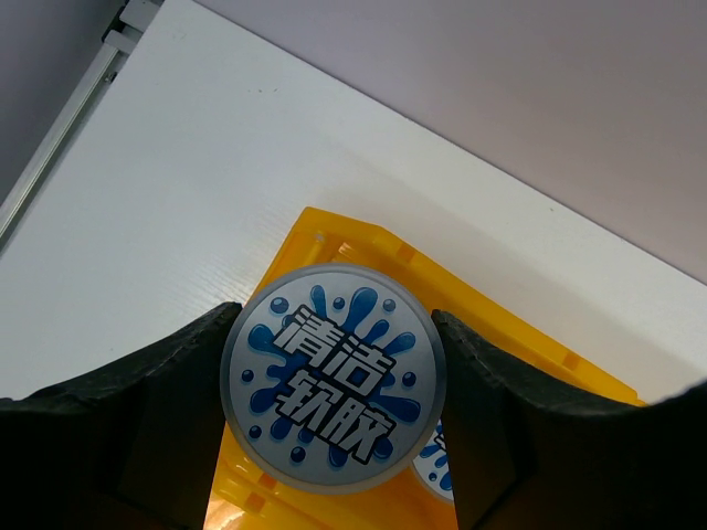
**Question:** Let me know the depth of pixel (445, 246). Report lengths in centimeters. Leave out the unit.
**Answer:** 27.5

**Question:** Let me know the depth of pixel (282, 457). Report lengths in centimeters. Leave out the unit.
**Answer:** 11.4

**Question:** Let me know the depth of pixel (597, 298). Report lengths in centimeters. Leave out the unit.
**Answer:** 27.8

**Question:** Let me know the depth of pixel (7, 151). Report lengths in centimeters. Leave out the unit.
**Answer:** 27.4

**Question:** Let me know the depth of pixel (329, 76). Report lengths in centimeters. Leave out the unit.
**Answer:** 27.6

